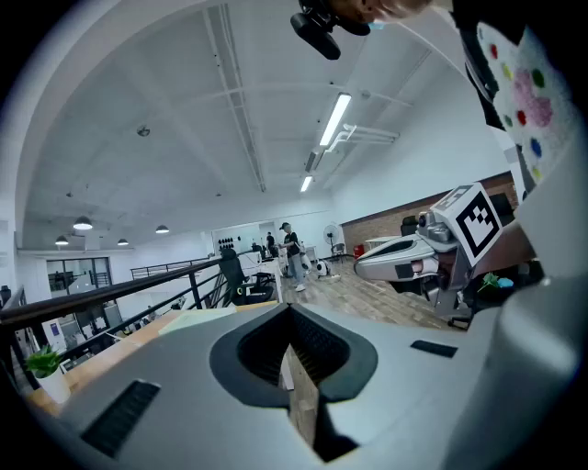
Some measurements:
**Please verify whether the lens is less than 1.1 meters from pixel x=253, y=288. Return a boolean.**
False

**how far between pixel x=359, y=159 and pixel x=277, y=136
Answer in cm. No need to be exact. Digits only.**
254

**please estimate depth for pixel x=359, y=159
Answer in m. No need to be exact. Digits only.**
3.64

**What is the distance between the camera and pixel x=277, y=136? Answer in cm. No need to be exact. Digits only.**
278

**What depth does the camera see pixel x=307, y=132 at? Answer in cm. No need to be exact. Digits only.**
276

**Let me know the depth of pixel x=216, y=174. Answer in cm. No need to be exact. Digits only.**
392

